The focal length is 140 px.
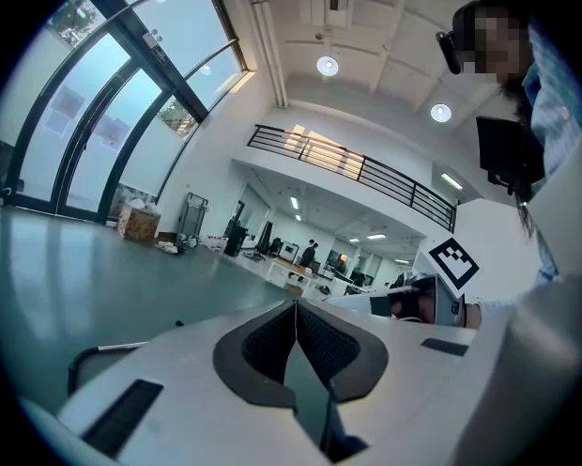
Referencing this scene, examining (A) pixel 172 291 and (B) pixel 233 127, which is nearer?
(A) pixel 172 291

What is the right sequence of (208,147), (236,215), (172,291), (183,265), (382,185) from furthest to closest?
1. (236,215)
2. (382,185)
3. (208,147)
4. (183,265)
5. (172,291)

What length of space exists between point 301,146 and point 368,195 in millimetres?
2130

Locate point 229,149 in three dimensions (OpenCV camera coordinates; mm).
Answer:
(-1567, -2106, 3162)

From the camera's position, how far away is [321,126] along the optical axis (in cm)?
344.2

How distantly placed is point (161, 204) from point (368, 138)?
5.17 m

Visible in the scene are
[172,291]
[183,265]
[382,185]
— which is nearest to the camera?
[172,291]

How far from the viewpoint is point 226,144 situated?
9.768ft

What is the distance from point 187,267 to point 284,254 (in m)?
2.31

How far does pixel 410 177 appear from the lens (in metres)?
2.98

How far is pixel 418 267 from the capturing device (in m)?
2.66

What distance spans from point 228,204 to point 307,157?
8.822ft

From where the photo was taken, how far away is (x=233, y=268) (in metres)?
2.89

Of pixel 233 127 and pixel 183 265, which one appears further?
pixel 233 127

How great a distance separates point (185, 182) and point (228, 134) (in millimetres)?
1550

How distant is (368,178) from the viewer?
3095 millimetres

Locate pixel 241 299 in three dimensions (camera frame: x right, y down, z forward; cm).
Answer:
(-68.6, 92.1, 182.9)

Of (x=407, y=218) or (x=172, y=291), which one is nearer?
(x=172, y=291)

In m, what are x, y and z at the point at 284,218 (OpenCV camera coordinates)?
(-0.331, -0.795, 7.724)

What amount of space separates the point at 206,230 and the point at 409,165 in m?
5.86

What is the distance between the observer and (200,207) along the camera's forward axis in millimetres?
2973

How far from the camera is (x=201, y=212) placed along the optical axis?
3057 millimetres

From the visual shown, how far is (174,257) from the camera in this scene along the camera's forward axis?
6.328 ft
